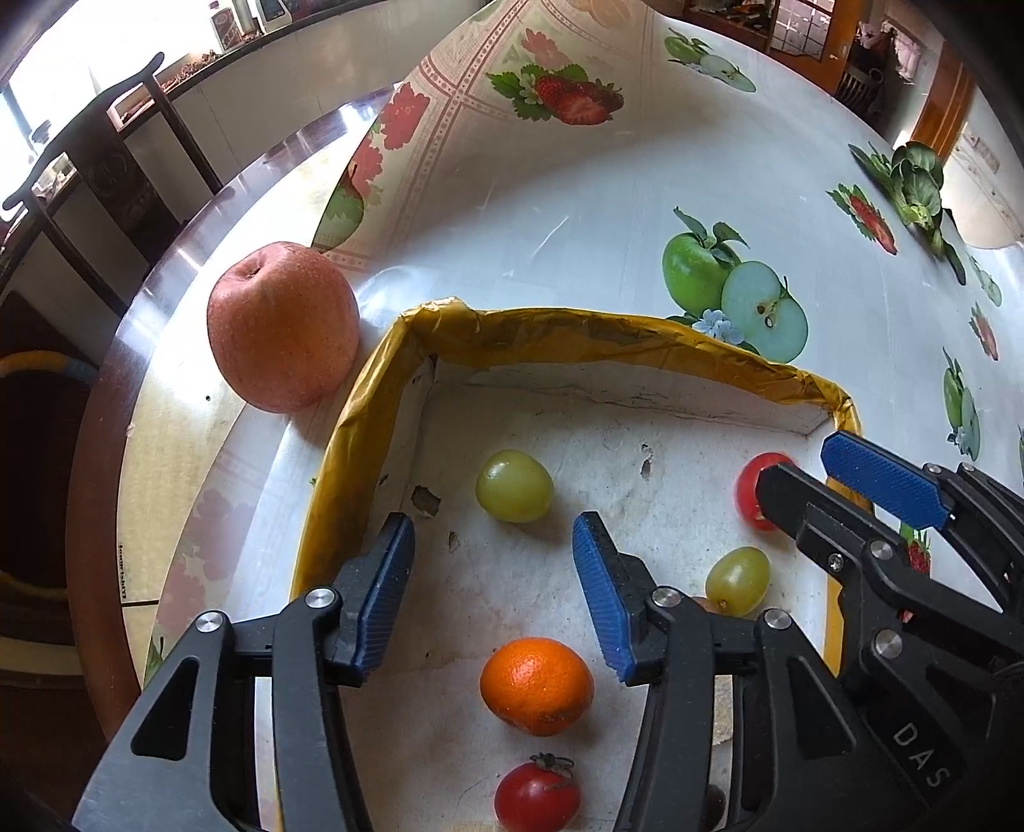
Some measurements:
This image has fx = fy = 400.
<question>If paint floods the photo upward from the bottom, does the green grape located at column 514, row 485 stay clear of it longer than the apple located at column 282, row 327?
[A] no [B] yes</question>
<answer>A</answer>
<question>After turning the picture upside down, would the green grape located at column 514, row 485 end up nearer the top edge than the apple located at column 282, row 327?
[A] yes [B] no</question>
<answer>A</answer>
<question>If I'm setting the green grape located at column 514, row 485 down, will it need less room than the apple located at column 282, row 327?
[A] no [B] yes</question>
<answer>B</answer>
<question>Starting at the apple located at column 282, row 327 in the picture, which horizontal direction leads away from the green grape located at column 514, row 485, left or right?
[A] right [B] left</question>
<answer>B</answer>
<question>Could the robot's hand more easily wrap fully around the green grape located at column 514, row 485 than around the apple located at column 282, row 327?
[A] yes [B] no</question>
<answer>A</answer>
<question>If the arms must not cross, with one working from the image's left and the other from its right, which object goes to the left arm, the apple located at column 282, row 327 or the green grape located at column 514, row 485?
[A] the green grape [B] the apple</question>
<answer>B</answer>
